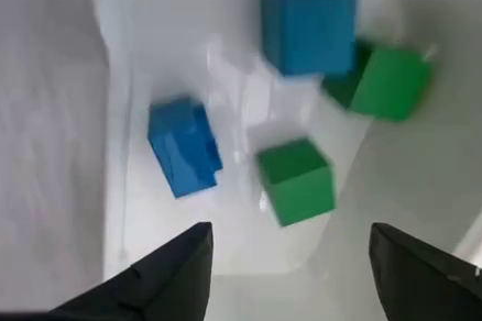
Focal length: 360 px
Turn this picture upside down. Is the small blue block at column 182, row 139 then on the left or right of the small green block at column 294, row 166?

Right

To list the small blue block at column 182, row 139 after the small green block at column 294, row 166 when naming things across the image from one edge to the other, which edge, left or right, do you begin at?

Right

